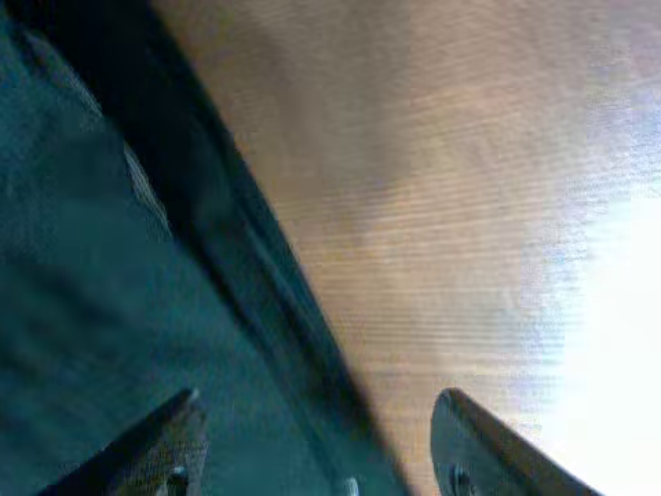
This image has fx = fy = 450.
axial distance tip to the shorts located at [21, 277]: 10 cm
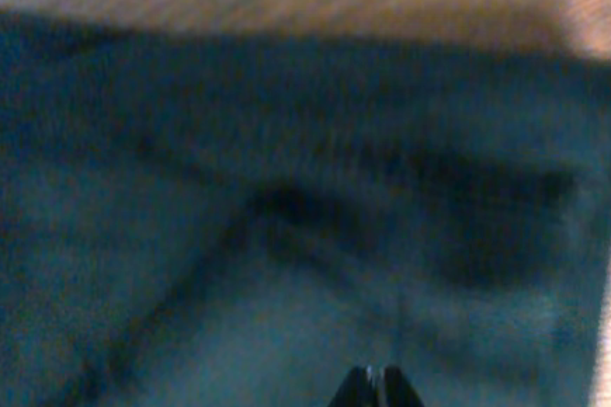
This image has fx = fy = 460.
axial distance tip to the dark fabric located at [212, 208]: 6 cm
